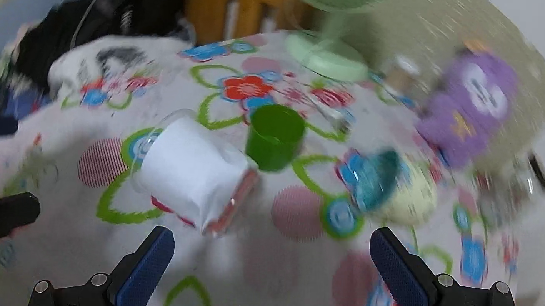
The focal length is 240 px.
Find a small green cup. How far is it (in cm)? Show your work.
Position in the image: (276, 128)
Edges: (269, 170), (281, 105)
Apparent size = sqrt((281 - 269)^2 + (170 - 105)^2) = 66 px
Actual size: about 6.5 cm
Distance = focal length * actual size / apparent size = 240 * 6.5 / 66 = 23.6 cm
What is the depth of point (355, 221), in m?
0.219
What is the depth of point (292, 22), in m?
0.484
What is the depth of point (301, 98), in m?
0.318
